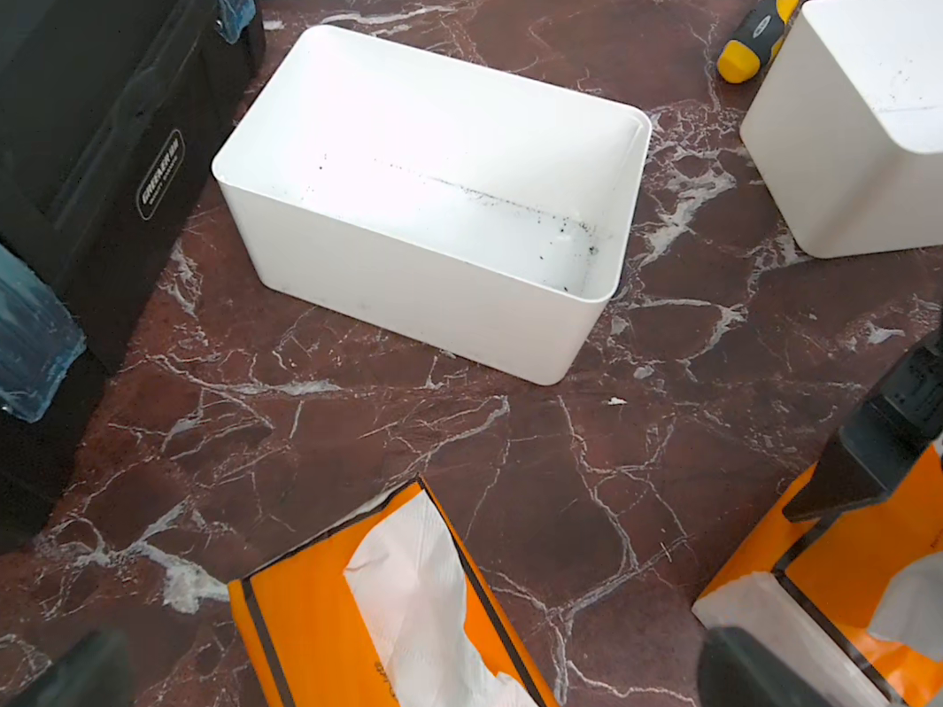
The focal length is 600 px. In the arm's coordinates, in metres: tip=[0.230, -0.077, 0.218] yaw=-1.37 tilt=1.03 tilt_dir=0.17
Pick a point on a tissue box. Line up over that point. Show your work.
Tissue box: at (351, 700)
Going straight down, the gripper lands at: (394, 685)
Offset right in the image ≈ -0.015 m
Offset up in the image ≈ -0.004 m
Image right, in the arm's axes = (cos(yaw), sin(yaw)) = (cos(-1.37), sin(-1.37)) = (0.199, -0.980)
Image up, in the arm's axes = (-sin(yaw), cos(yaw)) = (0.980, 0.199)
Move = offset right · image right + offset up · image up = -0.015 · (0.199, -0.980) + (-0.004) · (0.980, 0.199) = (-0.007, 0.014) m
Target = tip + move = (0.230, -0.077) + (-0.007, 0.014) = (0.223, -0.063) m
Length of the move = √((-0.007)² + 0.014²) = 0.016 m
Lined up already (within 0.02 m)? 0.016 < 0.02, so yes
